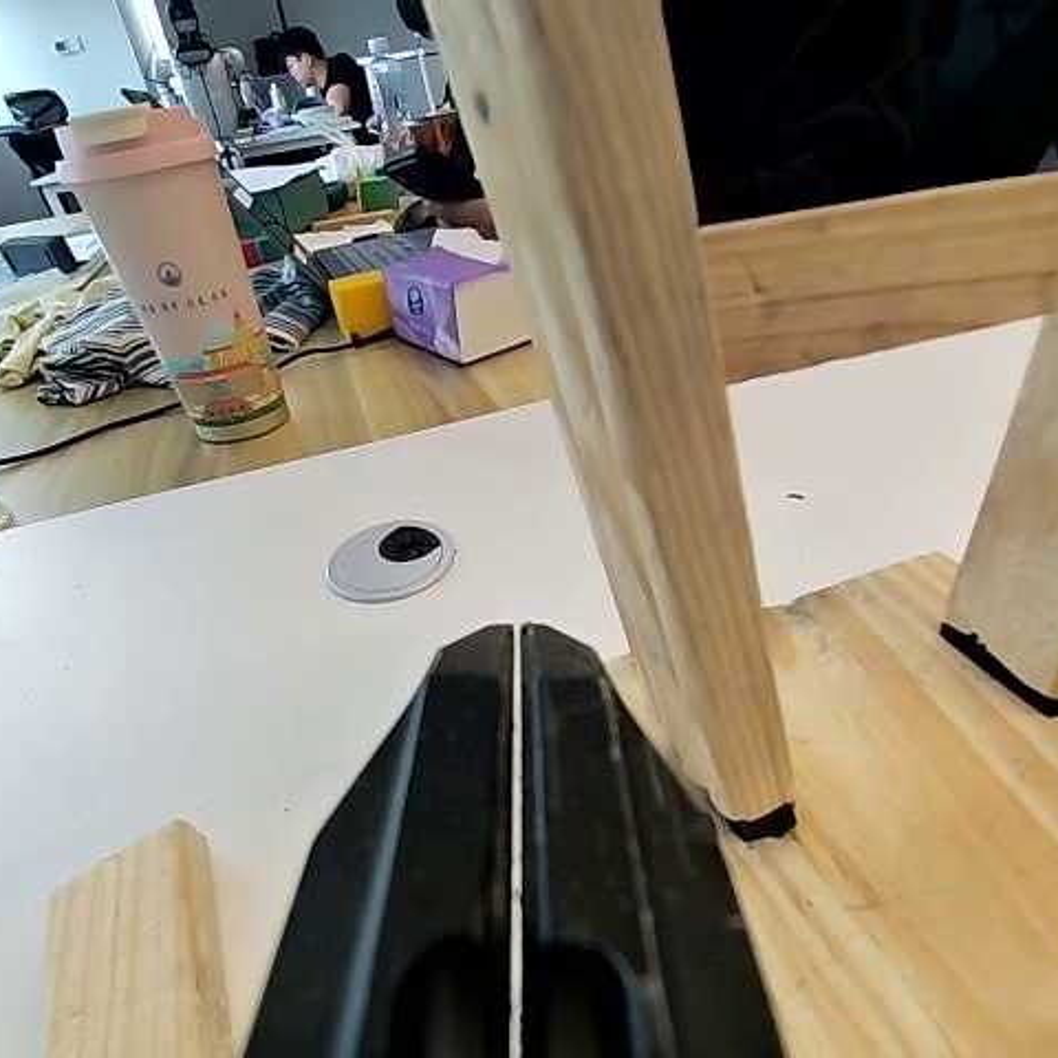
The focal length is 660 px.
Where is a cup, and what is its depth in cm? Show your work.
Position in the image: (181, 263)
Endpoints: (126, 288), (243, 255)
Apparent size = √((243 - 126)² + (288 - 255)²) = 122 px
Actual size ≈ 7.2 cm
Distance = focal length · actual size / apparent size = 660 · 7.2 / 122 = 39.0 cm
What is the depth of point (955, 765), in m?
0.17
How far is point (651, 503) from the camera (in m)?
0.11
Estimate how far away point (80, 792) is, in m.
0.22
